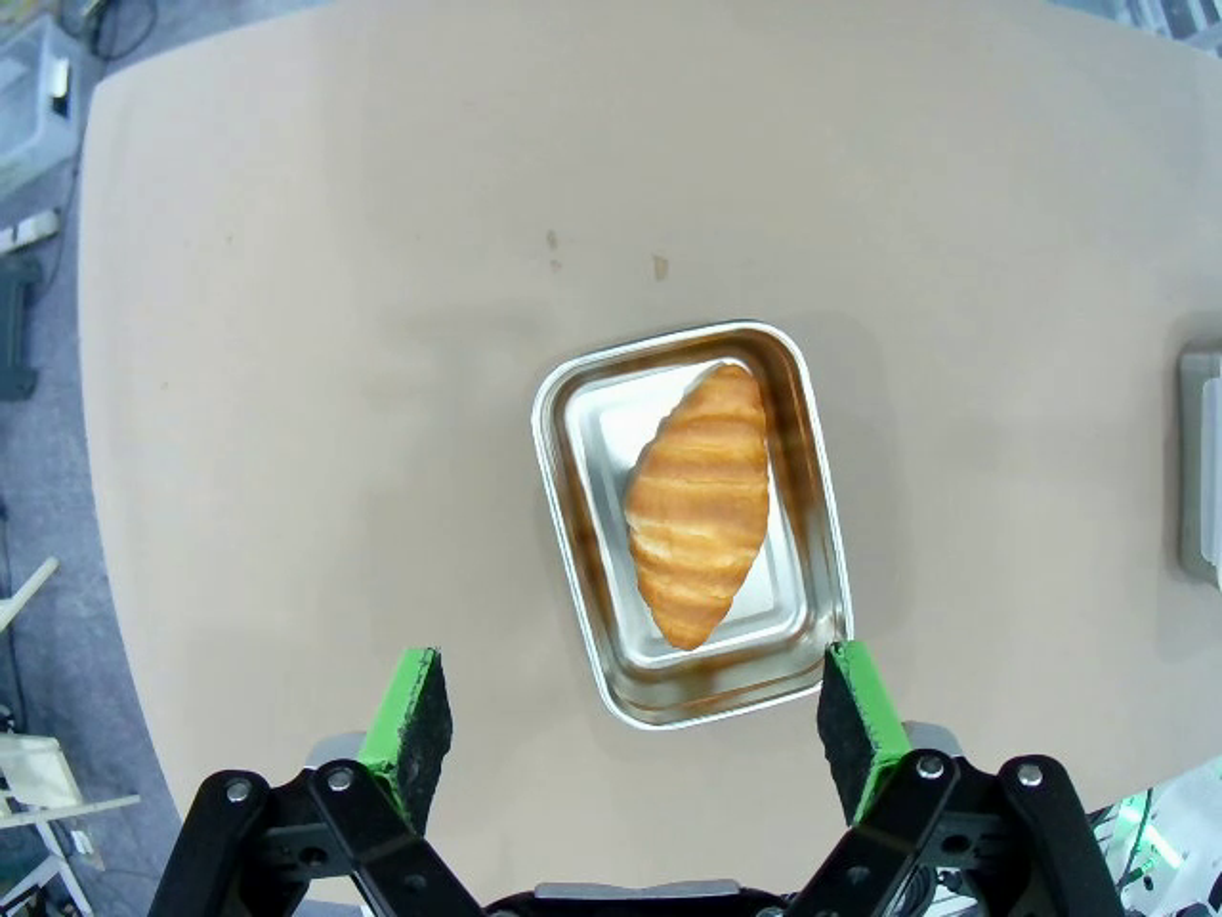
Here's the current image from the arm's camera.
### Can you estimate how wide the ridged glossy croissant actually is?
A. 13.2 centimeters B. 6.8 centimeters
B

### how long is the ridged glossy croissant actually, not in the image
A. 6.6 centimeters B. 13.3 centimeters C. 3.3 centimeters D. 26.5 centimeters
B

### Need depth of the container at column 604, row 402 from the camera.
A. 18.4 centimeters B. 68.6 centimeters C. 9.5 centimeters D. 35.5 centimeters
D

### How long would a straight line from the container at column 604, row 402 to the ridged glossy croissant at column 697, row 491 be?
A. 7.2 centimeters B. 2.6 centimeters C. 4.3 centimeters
A

